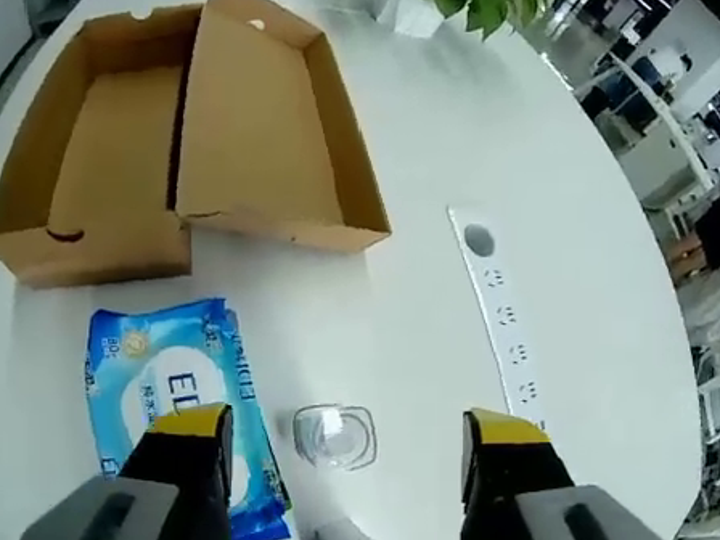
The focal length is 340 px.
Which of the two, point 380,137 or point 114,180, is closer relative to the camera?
point 114,180

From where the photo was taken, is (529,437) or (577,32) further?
(577,32)

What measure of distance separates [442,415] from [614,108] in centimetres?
419.4

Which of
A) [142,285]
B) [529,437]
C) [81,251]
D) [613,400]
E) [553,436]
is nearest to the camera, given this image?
[529,437]

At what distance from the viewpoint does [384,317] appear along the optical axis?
0.940 ft

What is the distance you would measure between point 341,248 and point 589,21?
630.8cm

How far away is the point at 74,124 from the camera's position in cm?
24.7

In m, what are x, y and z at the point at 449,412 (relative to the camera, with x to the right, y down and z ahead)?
(0.078, 0.124, 0.271)

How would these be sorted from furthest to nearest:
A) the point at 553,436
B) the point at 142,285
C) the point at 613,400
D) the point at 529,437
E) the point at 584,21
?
the point at 584,21
the point at 613,400
the point at 553,436
the point at 142,285
the point at 529,437

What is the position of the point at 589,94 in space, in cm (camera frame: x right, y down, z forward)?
(252.3, -186.0, 270.7)

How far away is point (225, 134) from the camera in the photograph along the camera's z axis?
224 millimetres

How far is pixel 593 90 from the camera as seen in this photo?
265.2 cm

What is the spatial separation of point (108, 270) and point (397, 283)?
0.241 m

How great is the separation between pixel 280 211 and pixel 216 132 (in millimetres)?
77

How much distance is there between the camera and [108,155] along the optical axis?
25.3 cm

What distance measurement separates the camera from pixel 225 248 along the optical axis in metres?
0.264

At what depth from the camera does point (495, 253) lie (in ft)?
1.176

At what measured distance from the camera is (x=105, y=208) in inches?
9.27

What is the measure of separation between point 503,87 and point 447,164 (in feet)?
1.074

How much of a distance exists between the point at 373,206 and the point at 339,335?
10.8 centimetres

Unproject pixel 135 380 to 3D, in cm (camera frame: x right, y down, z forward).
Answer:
(-14.1, 7.2, 17.4)

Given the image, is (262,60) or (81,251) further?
(262,60)

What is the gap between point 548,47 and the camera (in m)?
3.445
